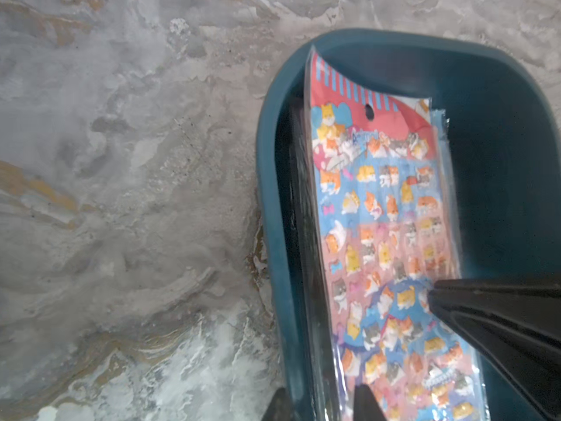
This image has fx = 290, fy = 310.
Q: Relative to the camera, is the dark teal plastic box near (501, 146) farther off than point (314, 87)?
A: yep
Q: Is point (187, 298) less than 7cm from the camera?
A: nope
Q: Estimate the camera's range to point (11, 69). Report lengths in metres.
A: 0.147m, roughly.
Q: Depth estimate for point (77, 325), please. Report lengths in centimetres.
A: It's about 14.0cm away.
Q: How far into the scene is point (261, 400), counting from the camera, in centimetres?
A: Depth: 15.2cm.
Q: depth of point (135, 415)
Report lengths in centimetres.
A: I'd estimate 14.0cm.
